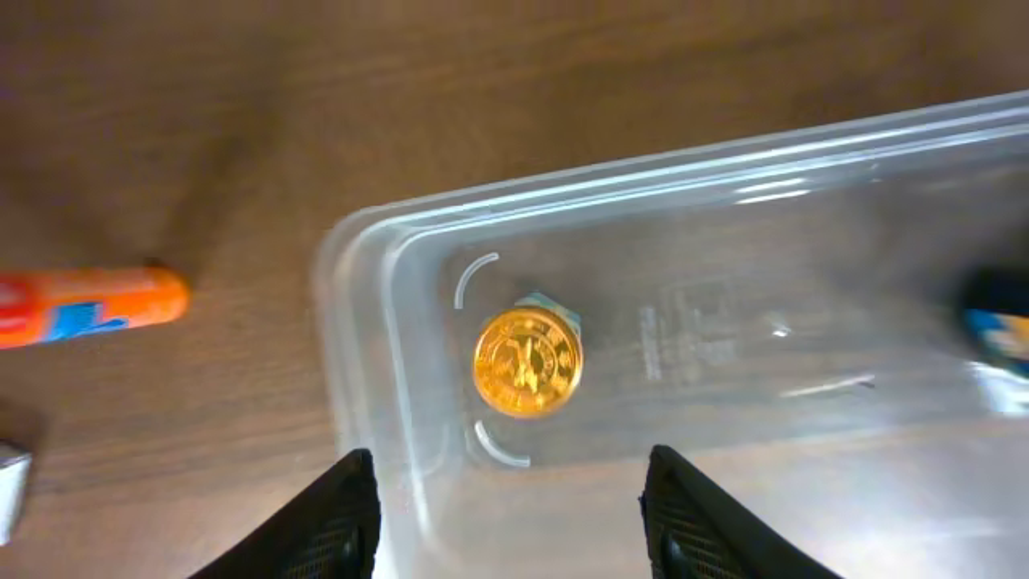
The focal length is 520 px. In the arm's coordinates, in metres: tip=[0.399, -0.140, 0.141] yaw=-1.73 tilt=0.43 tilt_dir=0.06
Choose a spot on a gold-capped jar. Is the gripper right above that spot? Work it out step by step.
Gold-capped jar: at (526, 361)
Where the gripper would land: (540, 375)
Gap right in the picture ≈ -0.005 m
Gap up in the picture ≈ 0.005 m
Picture right, in the arm's axes = (cos(yaw), sin(yaw)) = (cos(-1.73), sin(-1.73)) = (-0.159, -0.987)
Picture up, in the arm's axes = (-sin(yaw), cos(yaw)) = (0.987, -0.159)
Move = gap right × picture right + gap up × picture up = -0.005 × (-0.159, -0.987) + 0.005 × (0.987, -0.159) = (0.006, 0.004) m
Goal = tip + move = (0.399, -0.140) + (0.006, 0.004) = (0.405, -0.136) m
Distance to move = √(0.006² + 0.004²) = 0.007 m
Lined up (within 0.02 m)? 0.007 < 0.02, so yes
